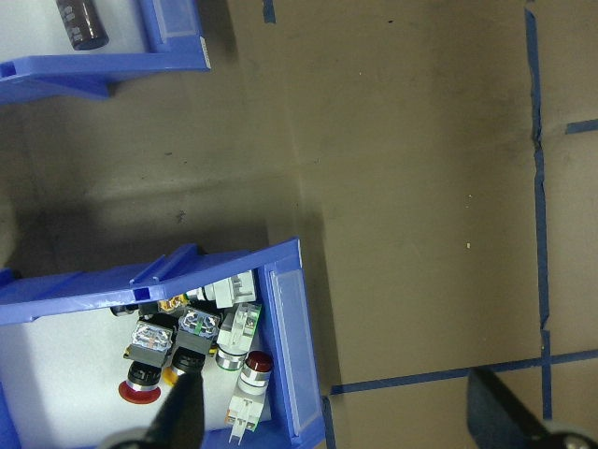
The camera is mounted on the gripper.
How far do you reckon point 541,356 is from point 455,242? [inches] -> 6.3 inches
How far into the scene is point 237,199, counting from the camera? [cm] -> 42.4 centimetres
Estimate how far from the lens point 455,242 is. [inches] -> 17.1 inches
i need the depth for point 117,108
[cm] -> 40.8 centimetres
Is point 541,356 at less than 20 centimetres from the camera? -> No
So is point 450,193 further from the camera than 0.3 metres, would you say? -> Yes
